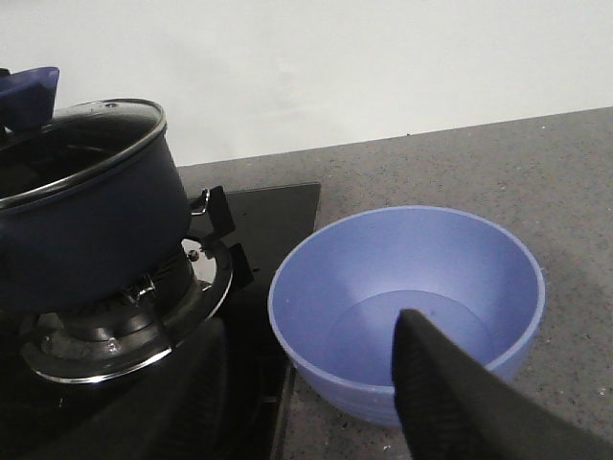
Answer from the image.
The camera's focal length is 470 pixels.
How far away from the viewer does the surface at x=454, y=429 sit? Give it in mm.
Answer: 76 millimetres
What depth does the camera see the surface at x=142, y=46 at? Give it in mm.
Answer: 554 millimetres
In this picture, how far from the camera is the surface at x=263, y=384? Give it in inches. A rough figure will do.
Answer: 12 inches
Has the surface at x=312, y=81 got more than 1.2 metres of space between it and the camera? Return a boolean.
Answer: false
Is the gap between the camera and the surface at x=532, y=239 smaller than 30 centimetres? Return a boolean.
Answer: false
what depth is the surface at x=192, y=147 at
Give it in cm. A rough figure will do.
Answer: 62 centimetres
